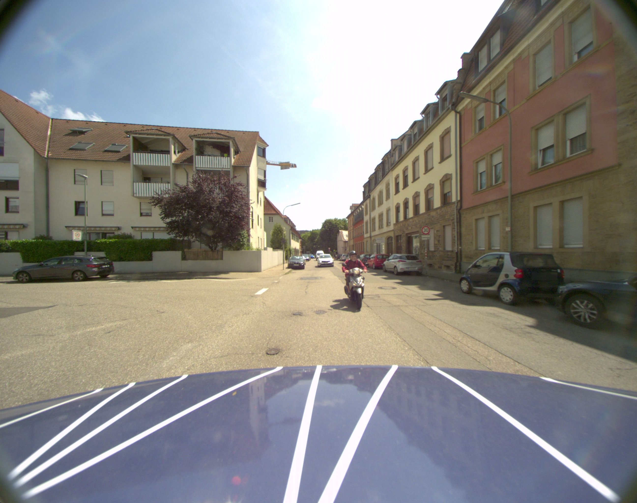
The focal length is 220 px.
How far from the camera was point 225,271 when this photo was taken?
17.3 m

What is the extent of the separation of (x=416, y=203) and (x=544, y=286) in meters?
16.3

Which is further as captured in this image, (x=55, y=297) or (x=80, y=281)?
(x=80, y=281)

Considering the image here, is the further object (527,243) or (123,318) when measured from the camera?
(527,243)

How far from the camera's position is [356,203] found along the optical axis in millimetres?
54883

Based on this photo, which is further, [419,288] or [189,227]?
[189,227]

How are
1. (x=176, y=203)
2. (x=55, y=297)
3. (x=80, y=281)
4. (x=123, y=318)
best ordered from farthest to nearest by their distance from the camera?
(x=176, y=203)
(x=80, y=281)
(x=55, y=297)
(x=123, y=318)

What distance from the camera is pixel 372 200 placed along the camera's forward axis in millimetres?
36407

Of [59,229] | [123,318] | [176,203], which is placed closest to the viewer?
[123,318]

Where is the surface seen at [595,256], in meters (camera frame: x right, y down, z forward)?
(9.38, 0.09, 7.62)

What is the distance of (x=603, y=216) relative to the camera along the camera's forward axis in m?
7.38

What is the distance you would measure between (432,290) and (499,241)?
216 inches

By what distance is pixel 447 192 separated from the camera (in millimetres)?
16119

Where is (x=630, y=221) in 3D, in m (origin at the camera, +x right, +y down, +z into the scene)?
(9.37, -0.97, 6.74)

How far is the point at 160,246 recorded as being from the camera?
16.5 metres

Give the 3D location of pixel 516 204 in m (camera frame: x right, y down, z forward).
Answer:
(9.26, -2.34, 10.51)

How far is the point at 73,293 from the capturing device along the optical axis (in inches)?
372

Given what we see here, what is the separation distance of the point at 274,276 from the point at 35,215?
2012 cm

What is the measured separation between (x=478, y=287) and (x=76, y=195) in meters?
29.2

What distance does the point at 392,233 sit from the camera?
2713cm

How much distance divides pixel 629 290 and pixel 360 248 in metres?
43.0

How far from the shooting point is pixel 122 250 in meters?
16.1

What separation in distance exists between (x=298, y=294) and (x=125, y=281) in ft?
38.3
